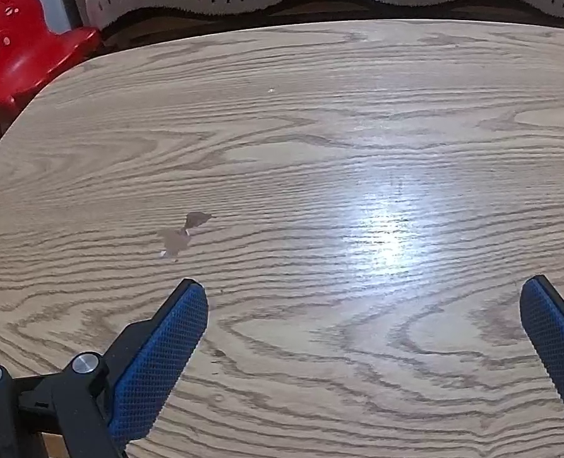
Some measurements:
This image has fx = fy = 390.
How much extra depth does point <455, 48> have over the small brownish fleck at pixel <183, 233>? In centimeters, please. Roughly is fine.

9 centimeters

Out of point <491, 19> and point <37, 221>, which one is the farther away?

point <491, 19>

Range to the table at pixel <422, 91>? In centimeters, please. Roughly is fine.

31 centimeters

Check if point <537, 159> is closer to camera than point <243, 383>. Write 1 for yes and 0 for no.

0

